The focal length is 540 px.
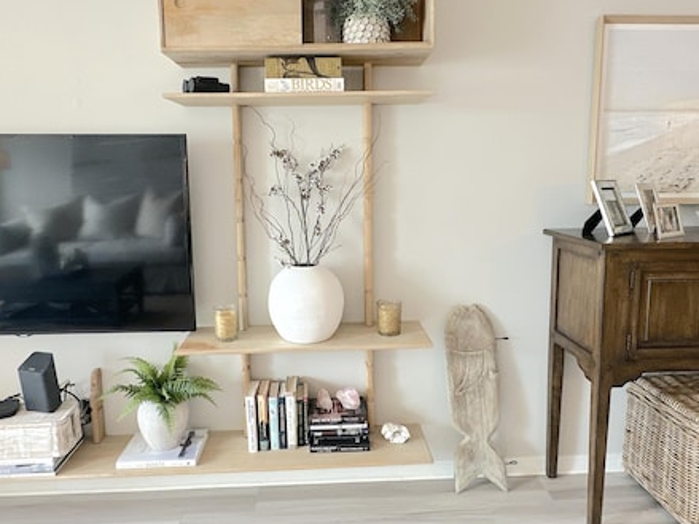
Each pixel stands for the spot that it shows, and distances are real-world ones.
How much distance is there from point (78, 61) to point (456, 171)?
1.50 m

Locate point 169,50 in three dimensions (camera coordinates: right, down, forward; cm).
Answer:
(-59, -69, 171)

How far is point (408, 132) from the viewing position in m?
2.08

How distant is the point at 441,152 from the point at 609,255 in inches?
28.7

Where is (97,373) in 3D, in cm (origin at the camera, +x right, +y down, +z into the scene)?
(-99, 43, 211)

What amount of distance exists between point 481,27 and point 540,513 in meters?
1.85

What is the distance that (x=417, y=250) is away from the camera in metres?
2.16

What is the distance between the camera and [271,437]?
2.06 m

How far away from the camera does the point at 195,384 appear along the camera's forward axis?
2.03m

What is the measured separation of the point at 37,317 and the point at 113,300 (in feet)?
0.93

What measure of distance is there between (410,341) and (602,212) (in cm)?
80

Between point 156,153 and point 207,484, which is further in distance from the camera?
point 207,484

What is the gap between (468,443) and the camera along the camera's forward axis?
2194 millimetres

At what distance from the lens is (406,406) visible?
225cm

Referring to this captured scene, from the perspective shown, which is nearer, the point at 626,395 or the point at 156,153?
the point at 156,153

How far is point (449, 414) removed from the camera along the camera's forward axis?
227cm

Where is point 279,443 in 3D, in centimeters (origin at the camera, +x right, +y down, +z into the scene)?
(-27, 68, 206)

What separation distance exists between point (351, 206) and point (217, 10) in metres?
0.85

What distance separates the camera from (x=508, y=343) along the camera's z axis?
2.24 m

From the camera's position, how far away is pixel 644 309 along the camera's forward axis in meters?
1.76
